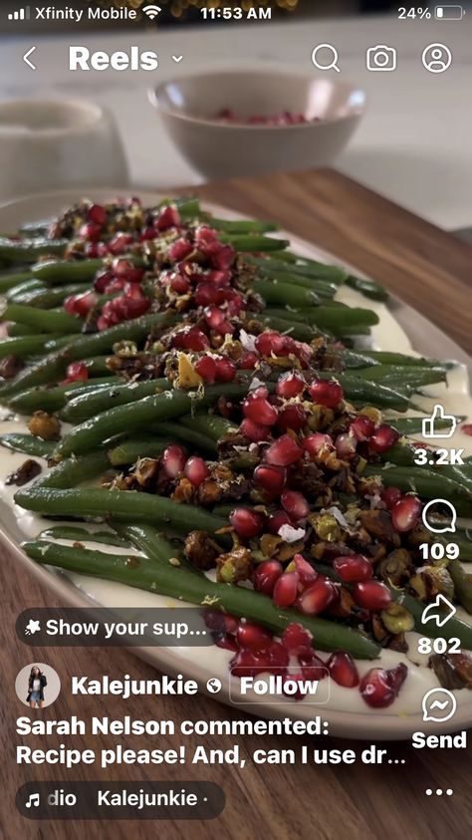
Question: will need to grip the green bean at (x=198, y=593), how wide is it
Use centimetres.
Answer: 0.8 centimetres.

Question: The green bean at (x=198, y=593): how long in centimetres?
Answer: 11.8 centimetres.

Question: Okay, and how long is the white bowl at (x=257, y=140) in centimetres?
Answer: 12.2 centimetres.

